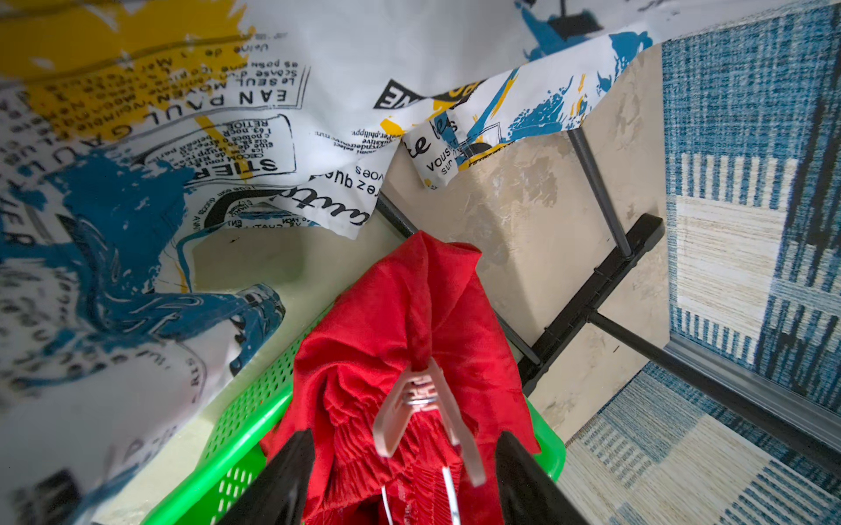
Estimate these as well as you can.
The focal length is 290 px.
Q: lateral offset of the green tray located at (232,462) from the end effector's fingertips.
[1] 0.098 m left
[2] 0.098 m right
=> 1
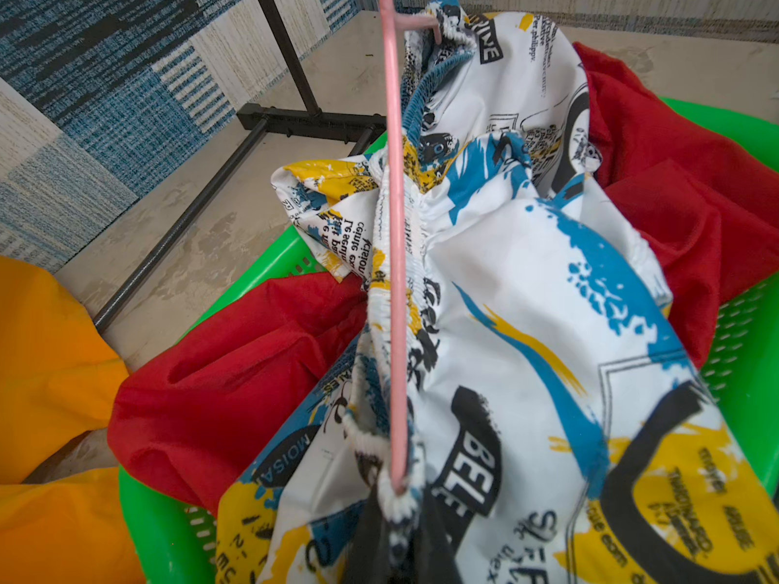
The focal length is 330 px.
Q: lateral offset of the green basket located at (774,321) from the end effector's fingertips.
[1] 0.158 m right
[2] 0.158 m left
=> 1
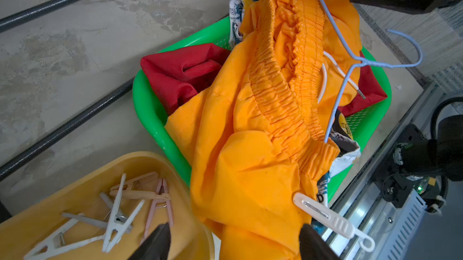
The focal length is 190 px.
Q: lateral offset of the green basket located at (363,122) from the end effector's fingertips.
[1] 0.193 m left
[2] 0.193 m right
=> 2
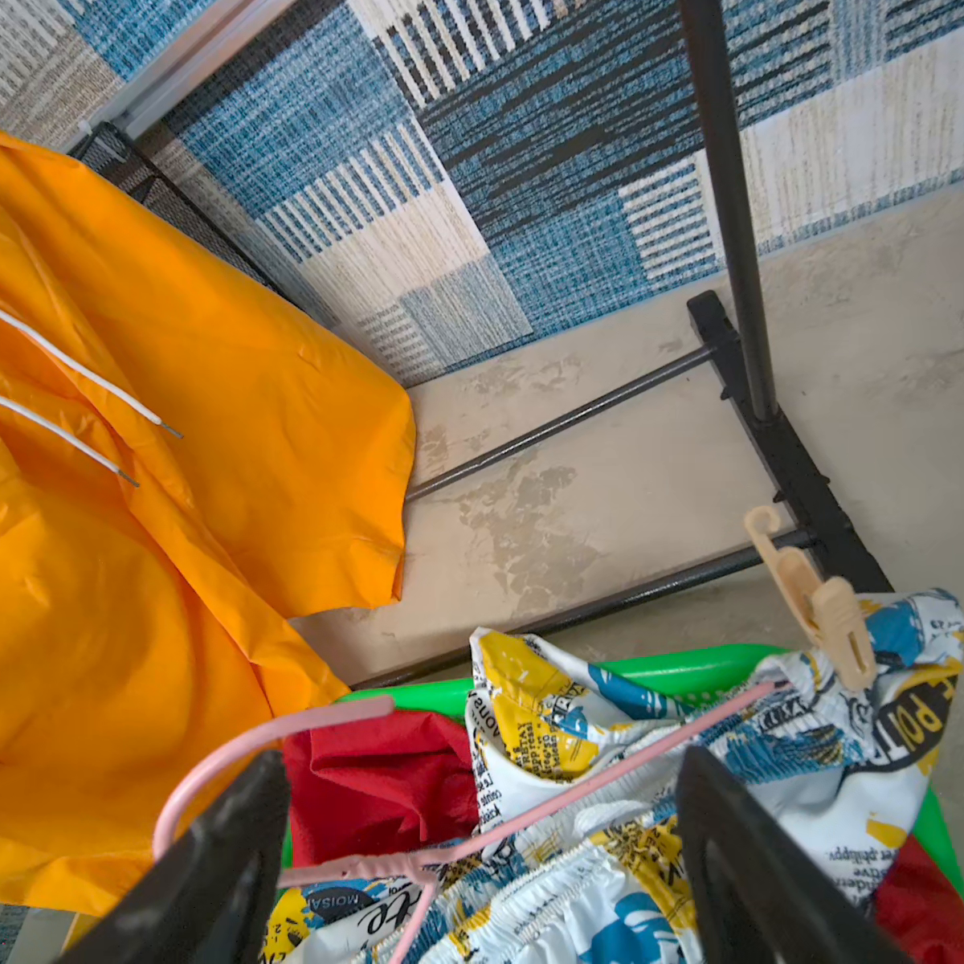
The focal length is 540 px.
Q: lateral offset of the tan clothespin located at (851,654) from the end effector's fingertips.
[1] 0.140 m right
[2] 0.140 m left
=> 1
